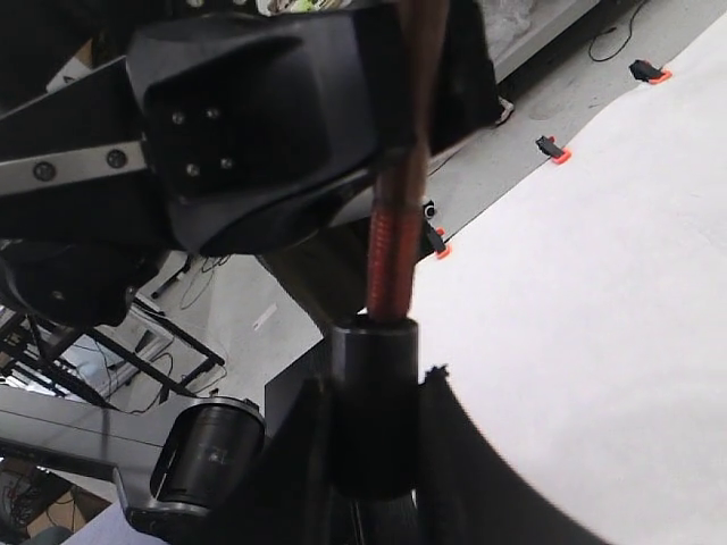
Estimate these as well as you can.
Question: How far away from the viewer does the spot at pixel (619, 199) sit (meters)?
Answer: 0.52 m or so.

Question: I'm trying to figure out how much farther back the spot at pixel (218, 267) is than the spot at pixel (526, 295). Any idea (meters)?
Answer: Around 3.33 m, I think.

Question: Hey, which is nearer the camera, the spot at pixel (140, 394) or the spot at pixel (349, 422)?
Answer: The spot at pixel (349, 422) is nearer.

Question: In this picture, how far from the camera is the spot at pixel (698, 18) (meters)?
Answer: 2.09 m, roughly.

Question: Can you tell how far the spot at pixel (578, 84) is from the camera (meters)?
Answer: 2.38 m.

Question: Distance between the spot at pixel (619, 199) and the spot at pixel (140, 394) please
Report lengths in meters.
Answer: That's roughly 3.04 m.

